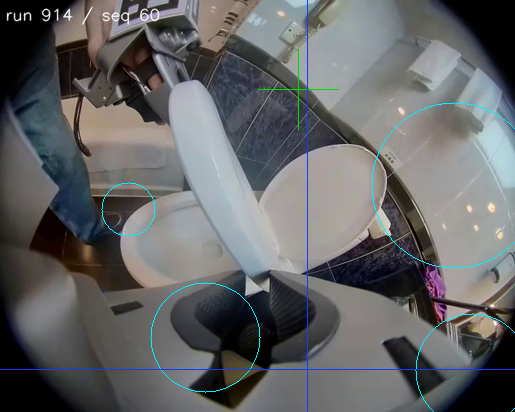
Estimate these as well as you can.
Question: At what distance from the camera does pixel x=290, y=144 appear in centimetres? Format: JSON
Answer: {"estimate_cm": 66.9}

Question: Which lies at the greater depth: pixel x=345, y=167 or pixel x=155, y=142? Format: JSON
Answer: {"estimate": "pixel x=155, y=142"}

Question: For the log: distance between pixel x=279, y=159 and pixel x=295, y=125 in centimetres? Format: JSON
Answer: {"estimate_cm": 23.8}

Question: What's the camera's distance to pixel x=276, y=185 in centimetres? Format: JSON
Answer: {"estimate_cm": 48.8}

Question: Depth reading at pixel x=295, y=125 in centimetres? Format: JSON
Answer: {"estimate_cm": 56.0}

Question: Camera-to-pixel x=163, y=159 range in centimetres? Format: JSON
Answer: {"estimate_cm": 50.2}

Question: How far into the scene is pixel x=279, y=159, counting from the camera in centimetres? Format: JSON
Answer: {"estimate_cm": 75.9}

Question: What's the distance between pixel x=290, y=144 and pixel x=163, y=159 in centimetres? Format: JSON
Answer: {"estimate_cm": 71.2}

